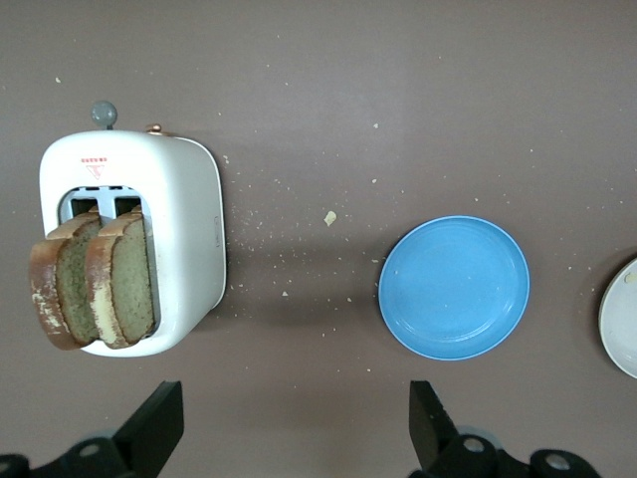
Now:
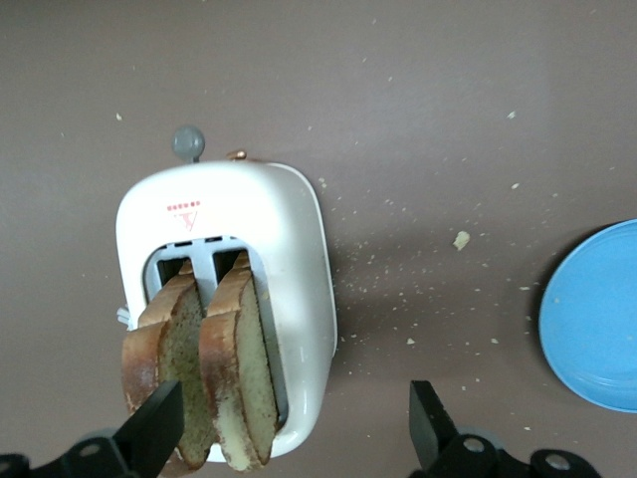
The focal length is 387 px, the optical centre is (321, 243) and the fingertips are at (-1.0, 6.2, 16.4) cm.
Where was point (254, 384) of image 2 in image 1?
[132, 292]
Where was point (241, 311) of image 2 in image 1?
[123, 237]
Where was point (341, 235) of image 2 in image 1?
[238, 203]
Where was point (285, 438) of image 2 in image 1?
[156, 339]
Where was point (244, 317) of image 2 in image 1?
[126, 242]
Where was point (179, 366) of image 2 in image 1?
[75, 272]
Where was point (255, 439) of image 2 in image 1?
[121, 322]
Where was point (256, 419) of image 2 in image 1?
[126, 312]
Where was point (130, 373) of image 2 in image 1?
[35, 267]
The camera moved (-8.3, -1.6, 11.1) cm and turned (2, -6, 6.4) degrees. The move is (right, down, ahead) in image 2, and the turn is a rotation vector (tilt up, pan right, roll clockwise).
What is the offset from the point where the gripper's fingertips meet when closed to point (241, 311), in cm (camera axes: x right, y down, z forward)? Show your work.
Match in image 1: (123, 237)
Lens distortion: small
With the camera's turn undone = (123, 237) rotated by (-2, 6, -6.4) degrees = (173, 269)
Shift in x = 173 - 241 = -68 px
Pixels from centre = 173 - 321 = -148 px
Depth = (focal length * move right - pixels from centre * move ahead) / shift = (387 * (-8.3) - (-148) * 11.1) / (-68) = (-3212.1 - (-1642.8)) / (-68) = -1569.3 / (-68) = 23.1 cm
Right of the camera = (x - centre x) * depth / focal length = (241 - 321) * 23.1 / 387 = -4.8 cm
Down from the camera = (y - centre y) * depth / focal length = (311 - 243) * 23.1 / 387 = 4.1 cm
From the fingertips = (right, down, depth) - fingertips = (-4.8, 4.1, 23.1) - (-1.0, 6.2, 16.4) = (-3.8, -2.1, 6.7) cm
Between the fingers? no
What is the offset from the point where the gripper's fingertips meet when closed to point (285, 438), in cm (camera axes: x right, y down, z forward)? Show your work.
Match in image 1: (156, 339)
Lens distortion: small
With the camera's turn undone = (156, 339) rotated by (-2, 6, -6.4) degrees = (213, 365)
Shift in y = 365 - 438 = -73 px
Pixels from centre = 365 - 243 = 122 px
Depth = (focal length * move down - pixels from centre * move ahead) / shift = (387 * (-1.6) - 122 * 11.1) / (-73) = (-619.2 - 1354.2) / (-73) = -1973.4 / (-73) = 27.0 cm
Right of the camera = (x - centre x) * depth / focal length = (285 - 321) * 27.0 / 387 = -2.5 cm
Down from the camera = (y - centre y) * depth / focal length = (438 - 243) * 27.0 / 387 = 13.6 cm
From the fingertips = (right, down, depth) - fingertips = (-2.5, 13.6, 27.0) - (-1.0, 6.2, 16.4) = (-1.5, 7.4, 10.6) cm
Between the fingers? no
